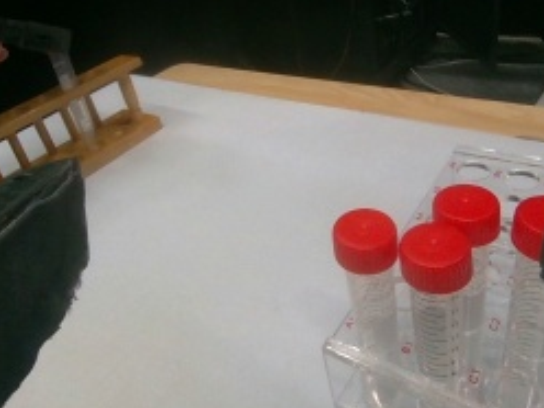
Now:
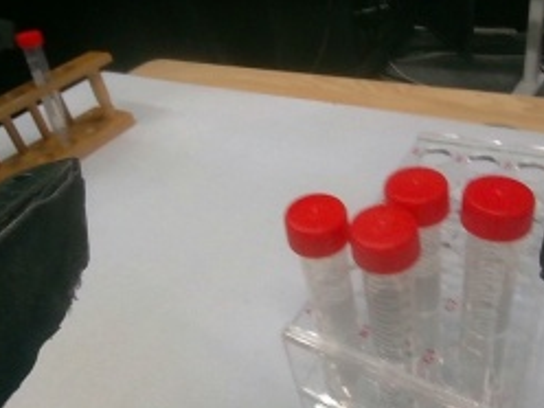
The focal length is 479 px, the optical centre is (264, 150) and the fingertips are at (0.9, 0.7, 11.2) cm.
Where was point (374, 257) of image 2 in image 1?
[424, 276]
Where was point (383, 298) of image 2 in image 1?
[430, 316]
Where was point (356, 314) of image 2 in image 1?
[398, 330]
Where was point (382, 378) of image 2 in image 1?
[425, 396]
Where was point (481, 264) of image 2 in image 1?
[527, 283]
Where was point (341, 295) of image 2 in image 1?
[384, 310]
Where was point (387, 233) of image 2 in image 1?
[438, 252]
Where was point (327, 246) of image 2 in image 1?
[376, 263]
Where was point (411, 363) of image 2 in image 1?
[455, 382]
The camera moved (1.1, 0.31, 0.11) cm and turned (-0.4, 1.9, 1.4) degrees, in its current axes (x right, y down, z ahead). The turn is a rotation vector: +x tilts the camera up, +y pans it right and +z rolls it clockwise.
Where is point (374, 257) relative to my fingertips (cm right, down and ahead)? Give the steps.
Same point in image 1: (424, 276)
Lens distortion: small
Without the rotation = (424, 276) rotated by (0.4, -1.9, -1.4) degrees = (409, 267)
Disparity in x = 409 − 374 = 35 px
Pixels from centre = 409 − 264 = 145 px
Depth = (focal length × move right − pixels from centre × move ahead) / disparity = (479 × 1.1 − 145 × 0.11) / 35 = (526.9 − 15.95) / 35 = 510.95 / 35 = 14.6 cm
Right of the camera = (x − centre x) × depth / focal length = (374 − 264) × 14.6 / 479 = 3.4 cm
Down from the camera = (y − centre y) × depth / focal length = (257 − 150) × 14.6 / 479 = 3.3 cm
From the fingertips = (right, down, depth) − fingertips = (3.4, 3.3, 14.6) − (0.9, 0.7, 11.2) = (2.5, 2.6, 3.4) cm
Between the fingers? no
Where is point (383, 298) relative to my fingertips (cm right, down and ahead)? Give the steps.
Same point in image 1: (430, 316)
Lens distortion: small
Without the rotation = (430, 316) rotated by (0.4, -1.9, -1.4) degrees = (416, 307)
Disparity in x = 416 − 383 = 33 px
Pixels from centre = 416 − 264 = 152 px
Depth = (focal length × move right − pixels from centre × move ahead) / disparity = (479 × 1.1 − 152 × 0.11) / 33 = (526.9 − 16.72) / 33 = 510.18 / 33 = 15.5 cm
Right of the camera = (x − centre x) × depth / focal length = (383 − 264) × 15.5 / 479 = 3.9 cm
Down from the camera = (y − centre y) × depth / focal length = (298 − 150) × 15.5 / 479 = 4.8 cm
From the fingertips = (right, down, depth) − fingertips = (3.9, 4.8, 15.5) − (0.9, 0.7, 11.2) = (3.0, 4.1, 4.3) cm
Between the fingers? no
